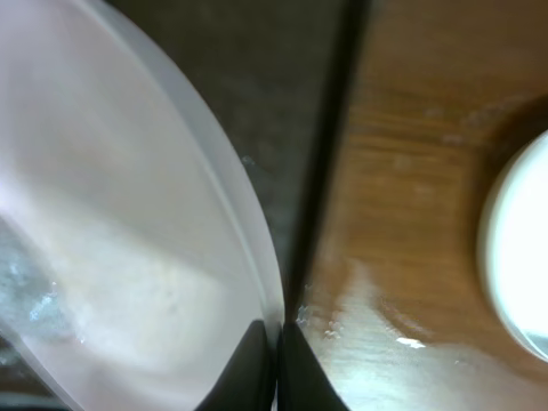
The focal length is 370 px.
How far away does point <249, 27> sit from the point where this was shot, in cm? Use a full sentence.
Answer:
The distance between the lens and point <249, 27> is 22.6 centimeters.
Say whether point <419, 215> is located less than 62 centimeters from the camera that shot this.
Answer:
Yes.
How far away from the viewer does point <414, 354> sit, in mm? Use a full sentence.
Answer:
Looking through the camera, point <414, 354> is about 261 millimeters away.
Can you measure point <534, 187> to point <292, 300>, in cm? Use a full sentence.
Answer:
From point <534, 187> to point <292, 300> it is 19.5 centimeters.
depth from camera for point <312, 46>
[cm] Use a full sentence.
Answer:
The estimated depth of point <312, 46> from the camera is 23.4 centimeters.
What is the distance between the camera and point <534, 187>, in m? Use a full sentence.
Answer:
Point <534, 187> sits 0.268 meters from the camera.
